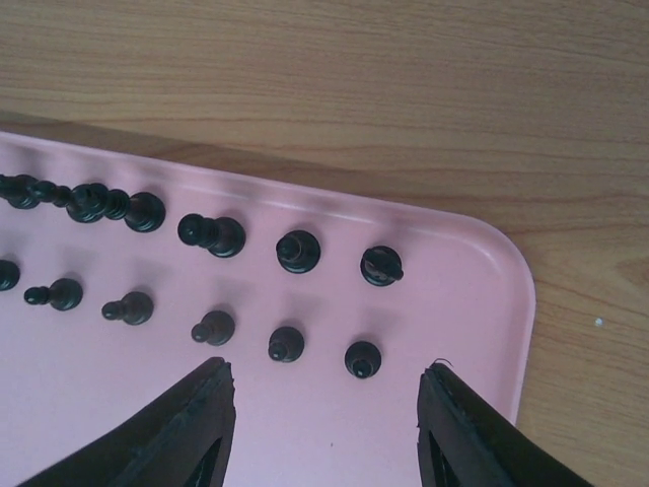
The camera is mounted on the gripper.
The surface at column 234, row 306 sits 183mm from the camera.
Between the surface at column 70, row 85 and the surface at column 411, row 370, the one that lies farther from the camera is the surface at column 70, row 85.
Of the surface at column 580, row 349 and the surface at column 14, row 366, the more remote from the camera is the surface at column 14, row 366.
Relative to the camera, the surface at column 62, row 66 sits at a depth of 210mm.
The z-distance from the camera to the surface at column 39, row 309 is 194mm.
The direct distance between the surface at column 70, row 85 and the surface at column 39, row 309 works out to 117mm.
